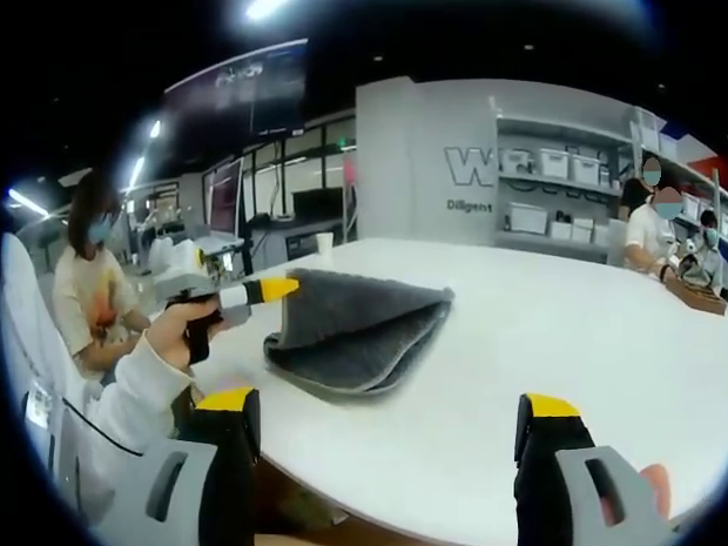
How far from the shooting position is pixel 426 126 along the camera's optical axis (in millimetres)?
2519

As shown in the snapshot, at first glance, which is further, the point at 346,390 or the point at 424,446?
the point at 346,390

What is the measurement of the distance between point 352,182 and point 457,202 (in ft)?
4.082

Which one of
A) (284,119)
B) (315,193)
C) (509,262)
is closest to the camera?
(284,119)

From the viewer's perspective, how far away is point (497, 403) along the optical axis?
0.228 metres

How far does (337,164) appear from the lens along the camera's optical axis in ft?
12.009

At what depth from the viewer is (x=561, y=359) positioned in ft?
0.899

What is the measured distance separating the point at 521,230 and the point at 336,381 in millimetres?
2416

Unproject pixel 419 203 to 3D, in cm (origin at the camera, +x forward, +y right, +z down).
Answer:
(283.3, 65.4, -82.9)

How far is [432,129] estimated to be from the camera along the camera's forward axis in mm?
2507

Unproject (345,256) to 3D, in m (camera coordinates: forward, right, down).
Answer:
(0.985, -0.072, -0.065)

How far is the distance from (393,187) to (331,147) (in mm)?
1553

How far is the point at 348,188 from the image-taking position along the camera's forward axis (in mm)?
2862

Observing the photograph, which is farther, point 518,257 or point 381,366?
point 518,257

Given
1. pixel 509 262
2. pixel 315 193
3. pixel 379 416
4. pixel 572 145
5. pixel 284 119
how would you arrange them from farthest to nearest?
pixel 315 193, pixel 572 145, pixel 509 262, pixel 284 119, pixel 379 416

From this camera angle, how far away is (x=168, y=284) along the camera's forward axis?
0.214 m

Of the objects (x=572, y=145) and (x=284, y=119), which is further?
(x=572, y=145)

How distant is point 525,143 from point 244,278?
2.853 m

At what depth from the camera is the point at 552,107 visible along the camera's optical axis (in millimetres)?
1715

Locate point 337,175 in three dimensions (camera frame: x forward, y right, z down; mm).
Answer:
(3713, -432, -1539)

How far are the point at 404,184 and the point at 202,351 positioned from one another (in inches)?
112.41

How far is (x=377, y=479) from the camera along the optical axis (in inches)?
6.24

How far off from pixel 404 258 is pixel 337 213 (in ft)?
8.377
